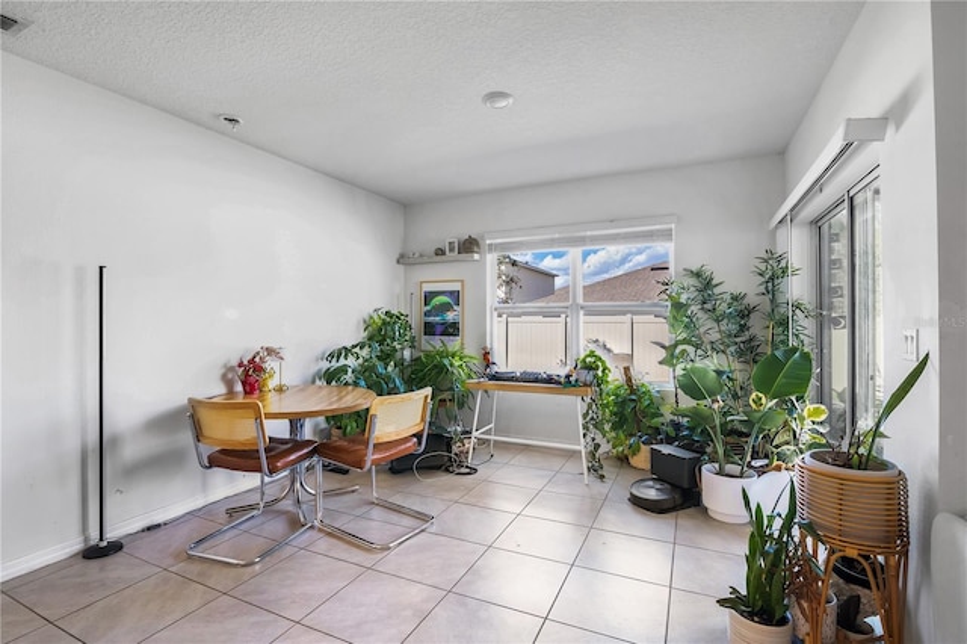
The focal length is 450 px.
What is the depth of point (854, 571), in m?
1.722
